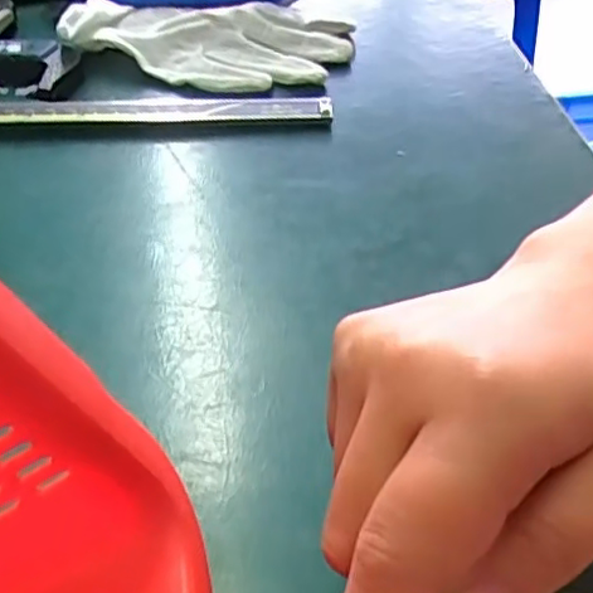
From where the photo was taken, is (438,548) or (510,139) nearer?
(438,548)

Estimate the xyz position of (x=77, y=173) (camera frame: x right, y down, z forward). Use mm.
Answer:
(-100, -56, 348)

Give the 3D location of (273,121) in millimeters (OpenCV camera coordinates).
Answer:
(-11, -84, 368)

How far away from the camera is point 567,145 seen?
1.170 ft

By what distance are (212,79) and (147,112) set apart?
42 millimetres

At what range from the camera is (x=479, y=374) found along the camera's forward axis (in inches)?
6.04

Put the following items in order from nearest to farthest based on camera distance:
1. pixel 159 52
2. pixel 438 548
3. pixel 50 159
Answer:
pixel 438 548
pixel 50 159
pixel 159 52

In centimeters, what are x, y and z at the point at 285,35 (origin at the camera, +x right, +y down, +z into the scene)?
(-0.6, -13.8, 40.7)

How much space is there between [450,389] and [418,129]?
0.23 m

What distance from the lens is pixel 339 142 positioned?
0.36 meters

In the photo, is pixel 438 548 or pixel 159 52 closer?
pixel 438 548

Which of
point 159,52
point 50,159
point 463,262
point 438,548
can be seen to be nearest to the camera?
point 438,548

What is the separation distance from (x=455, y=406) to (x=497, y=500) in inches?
0.77

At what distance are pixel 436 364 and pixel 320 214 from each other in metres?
0.18

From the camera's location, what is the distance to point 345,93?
0.39 meters

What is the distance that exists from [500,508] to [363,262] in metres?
0.17

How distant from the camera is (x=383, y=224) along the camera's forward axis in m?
0.32

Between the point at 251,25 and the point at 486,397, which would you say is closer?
the point at 486,397

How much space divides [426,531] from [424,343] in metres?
0.04

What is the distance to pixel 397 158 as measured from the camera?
350mm

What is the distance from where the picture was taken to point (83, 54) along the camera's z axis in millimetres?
403

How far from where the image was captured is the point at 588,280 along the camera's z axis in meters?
0.20

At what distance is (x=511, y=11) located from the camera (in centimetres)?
128.9
